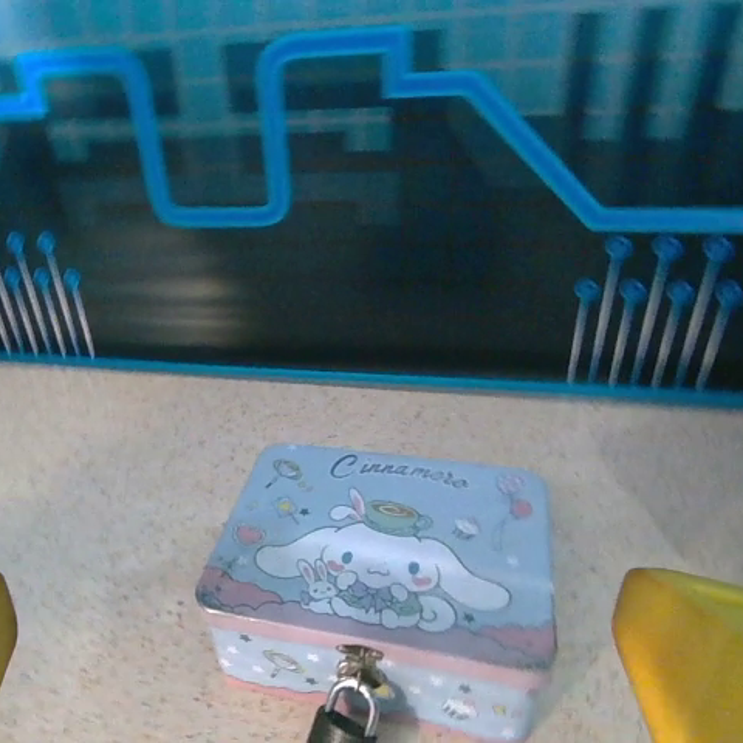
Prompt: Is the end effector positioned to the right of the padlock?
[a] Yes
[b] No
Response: [b]

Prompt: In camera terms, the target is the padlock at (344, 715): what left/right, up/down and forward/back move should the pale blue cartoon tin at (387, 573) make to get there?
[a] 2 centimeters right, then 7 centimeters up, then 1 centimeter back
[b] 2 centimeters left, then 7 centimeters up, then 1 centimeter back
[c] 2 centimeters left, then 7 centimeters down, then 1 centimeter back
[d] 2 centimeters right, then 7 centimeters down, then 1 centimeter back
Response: [c]

